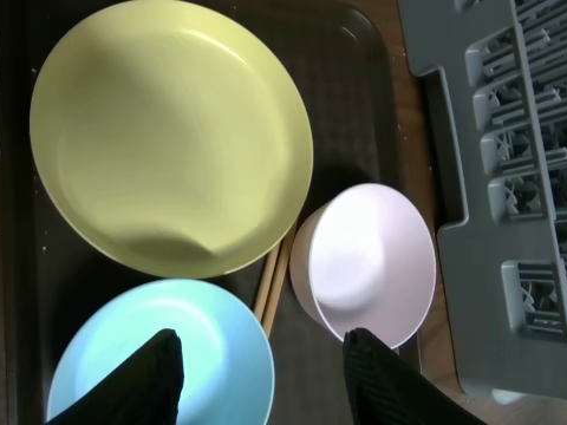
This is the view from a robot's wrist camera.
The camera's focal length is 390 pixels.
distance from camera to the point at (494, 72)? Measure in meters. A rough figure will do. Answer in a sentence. The picture puts the point at (494, 72) at a depth of 0.33 meters.
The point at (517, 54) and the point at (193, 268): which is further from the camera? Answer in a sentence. For the point at (517, 54) versus the point at (193, 268), the deeper object is the point at (517, 54).
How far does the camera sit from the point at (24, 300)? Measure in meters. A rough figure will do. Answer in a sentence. From the lens, the point at (24, 300) is about 0.21 meters away.
